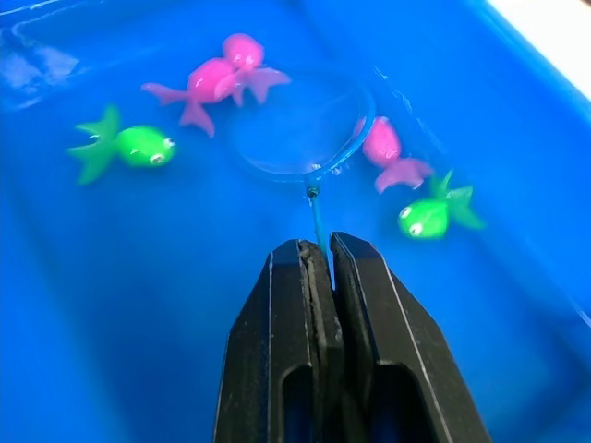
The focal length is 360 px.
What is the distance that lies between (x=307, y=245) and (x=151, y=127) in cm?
10.4

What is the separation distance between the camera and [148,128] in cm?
14.3

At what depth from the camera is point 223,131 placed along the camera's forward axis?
6.11 inches

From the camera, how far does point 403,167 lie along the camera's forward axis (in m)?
0.155

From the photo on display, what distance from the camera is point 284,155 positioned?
154 mm

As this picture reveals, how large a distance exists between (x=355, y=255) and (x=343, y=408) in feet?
0.096

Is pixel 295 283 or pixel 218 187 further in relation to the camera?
pixel 218 187

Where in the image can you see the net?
[301,128]

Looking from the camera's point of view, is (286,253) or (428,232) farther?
(428,232)

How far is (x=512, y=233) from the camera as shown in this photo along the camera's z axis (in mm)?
145

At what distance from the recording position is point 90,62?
0.160 meters

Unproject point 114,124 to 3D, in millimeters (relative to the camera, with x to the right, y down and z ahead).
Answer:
(-76, -40, 151)

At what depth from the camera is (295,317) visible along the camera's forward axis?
62mm

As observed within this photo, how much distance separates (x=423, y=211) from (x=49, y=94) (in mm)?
167

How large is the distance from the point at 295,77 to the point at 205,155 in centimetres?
5.6

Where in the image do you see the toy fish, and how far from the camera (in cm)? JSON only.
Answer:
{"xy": [217, 78], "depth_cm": 15.5}

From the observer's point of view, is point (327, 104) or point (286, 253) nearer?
point (286, 253)

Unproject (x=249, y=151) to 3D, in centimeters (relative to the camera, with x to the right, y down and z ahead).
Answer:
(-1.9, -2.8, 15.3)

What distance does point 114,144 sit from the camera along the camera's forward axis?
14.6 centimetres
